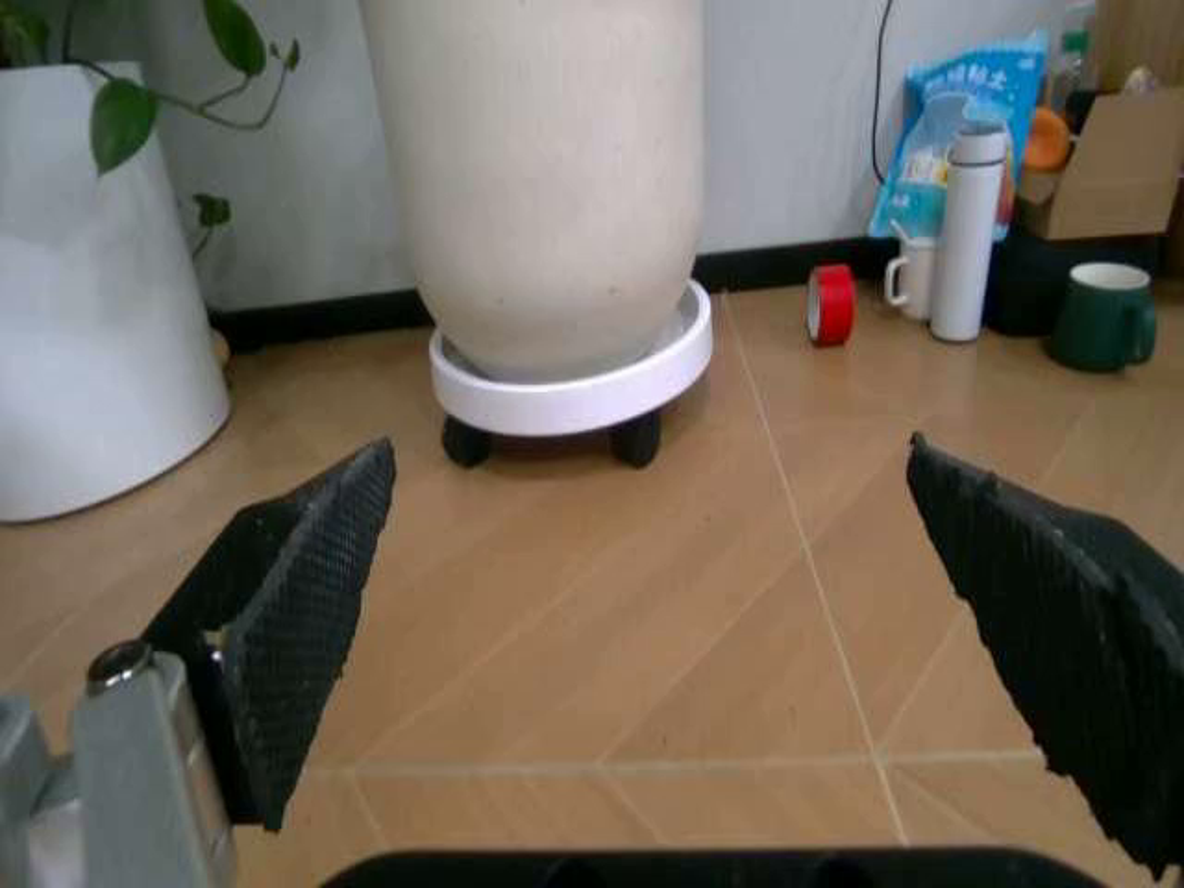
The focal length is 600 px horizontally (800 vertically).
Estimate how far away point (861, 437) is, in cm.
75.0
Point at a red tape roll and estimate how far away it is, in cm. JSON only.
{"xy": [831, 304], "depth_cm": 90.3}
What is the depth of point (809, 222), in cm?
113.2
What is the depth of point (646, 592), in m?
0.60
